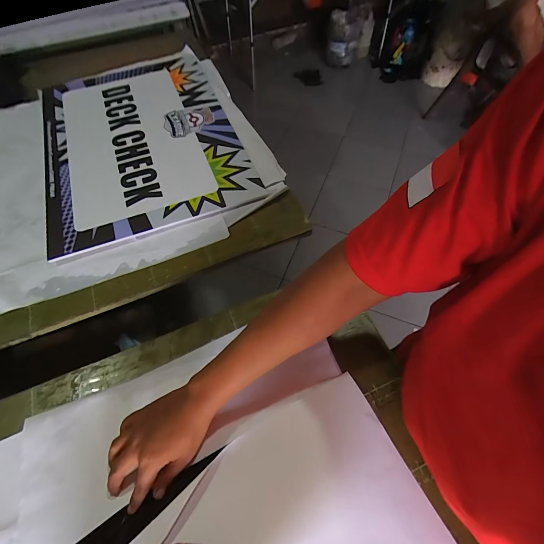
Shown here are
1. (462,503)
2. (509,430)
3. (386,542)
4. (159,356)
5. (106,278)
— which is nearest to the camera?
(509,430)

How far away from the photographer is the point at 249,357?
13.94 inches

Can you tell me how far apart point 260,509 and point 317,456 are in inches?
3.54

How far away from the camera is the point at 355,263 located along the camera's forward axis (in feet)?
0.978

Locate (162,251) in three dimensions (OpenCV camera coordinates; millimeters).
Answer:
(-201, -38, 546)

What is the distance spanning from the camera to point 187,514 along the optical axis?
0.356 m

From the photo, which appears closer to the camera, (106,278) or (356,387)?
(356,387)

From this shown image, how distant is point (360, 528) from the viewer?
346 mm

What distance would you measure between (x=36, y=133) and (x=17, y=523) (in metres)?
0.750

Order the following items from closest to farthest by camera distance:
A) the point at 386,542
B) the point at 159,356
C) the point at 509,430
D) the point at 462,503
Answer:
the point at 509,430 → the point at 462,503 → the point at 386,542 → the point at 159,356

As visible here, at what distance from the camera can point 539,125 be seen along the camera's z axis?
17.1 centimetres

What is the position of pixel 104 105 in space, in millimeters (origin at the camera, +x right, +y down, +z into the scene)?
(-416, -413, 737)

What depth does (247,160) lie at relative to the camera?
647 millimetres

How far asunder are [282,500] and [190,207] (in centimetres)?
48.7

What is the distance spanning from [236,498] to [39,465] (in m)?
0.259

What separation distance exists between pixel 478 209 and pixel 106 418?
495 millimetres

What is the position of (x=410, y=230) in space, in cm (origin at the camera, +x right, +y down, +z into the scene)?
(11.7, -3.5, 25.1)

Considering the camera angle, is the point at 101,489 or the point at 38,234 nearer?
the point at 101,489

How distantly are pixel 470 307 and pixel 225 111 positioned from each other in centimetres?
70.9

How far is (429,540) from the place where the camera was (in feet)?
1.115

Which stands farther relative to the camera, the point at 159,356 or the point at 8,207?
the point at 8,207

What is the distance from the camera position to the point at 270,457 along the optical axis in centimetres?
37.9

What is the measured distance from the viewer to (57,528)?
351mm
